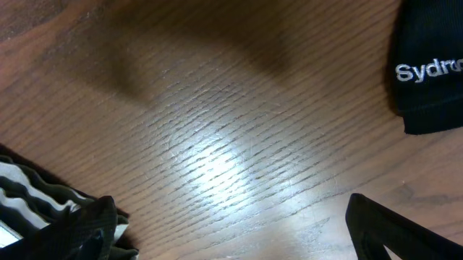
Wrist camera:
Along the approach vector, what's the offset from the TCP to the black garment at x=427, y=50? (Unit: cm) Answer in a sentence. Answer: Projected onto the approach axis, the distance from the fingertips to the black garment at x=427, y=50 comes to 5.1 cm.
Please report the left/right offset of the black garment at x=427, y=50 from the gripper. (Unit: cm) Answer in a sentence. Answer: The lateral move that lines the hand up with the black garment at x=427, y=50 is 9.9 cm to the right.
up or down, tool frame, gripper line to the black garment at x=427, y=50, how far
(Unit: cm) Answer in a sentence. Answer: In the gripper's frame, the black garment at x=427, y=50 sits relative to its pointing line, up or down, at 5.8 cm up.
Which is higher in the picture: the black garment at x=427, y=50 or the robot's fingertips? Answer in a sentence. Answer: In the picture, the black garment at x=427, y=50 appears higher than the robot's fingertips.
